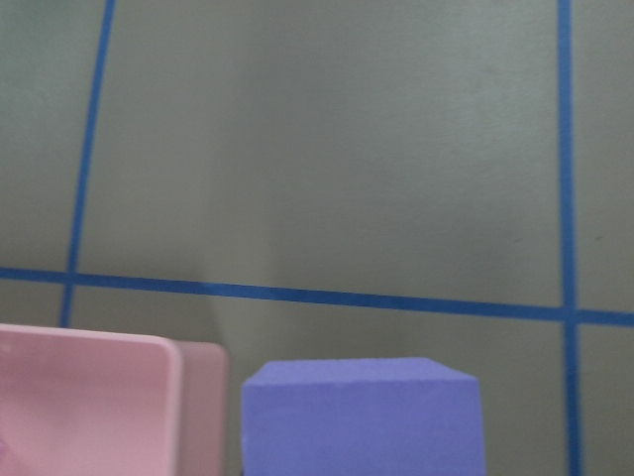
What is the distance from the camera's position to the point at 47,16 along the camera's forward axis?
448mm

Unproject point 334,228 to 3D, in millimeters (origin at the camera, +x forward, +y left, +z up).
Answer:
(363, -14, 6)

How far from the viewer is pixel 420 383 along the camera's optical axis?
0.447 ft

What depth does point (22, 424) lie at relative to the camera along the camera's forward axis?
1.228 feet

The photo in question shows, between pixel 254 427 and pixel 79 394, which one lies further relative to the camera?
pixel 79 394

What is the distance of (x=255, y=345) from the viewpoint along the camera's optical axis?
1.174 feet

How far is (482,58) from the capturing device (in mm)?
366

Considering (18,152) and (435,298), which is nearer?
(435,298)

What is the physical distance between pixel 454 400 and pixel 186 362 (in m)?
0.18

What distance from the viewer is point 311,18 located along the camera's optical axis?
398 mm

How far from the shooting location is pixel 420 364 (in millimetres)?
162

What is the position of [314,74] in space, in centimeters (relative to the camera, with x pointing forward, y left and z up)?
(38.8, 0.2, 13.7)

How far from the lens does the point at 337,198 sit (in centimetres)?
36.7

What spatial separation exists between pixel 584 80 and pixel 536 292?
0.17 meters

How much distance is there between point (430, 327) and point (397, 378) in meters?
0.21

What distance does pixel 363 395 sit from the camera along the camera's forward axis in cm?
13.5

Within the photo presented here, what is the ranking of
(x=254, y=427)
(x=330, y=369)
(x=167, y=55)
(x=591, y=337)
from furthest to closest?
(x=167, y=55) > (x=591, y=337) > (x=330, y=369) > (x=254, y=427)

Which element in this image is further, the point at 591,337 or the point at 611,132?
the point at 611,132

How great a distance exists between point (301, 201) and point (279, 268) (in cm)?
5.7

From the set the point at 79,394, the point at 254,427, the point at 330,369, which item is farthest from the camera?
the point at 79,394

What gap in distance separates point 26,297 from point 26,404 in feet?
0.29

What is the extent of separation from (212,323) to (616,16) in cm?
39.9

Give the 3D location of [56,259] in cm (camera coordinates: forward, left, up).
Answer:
(40.0, 22.8, -2.0)
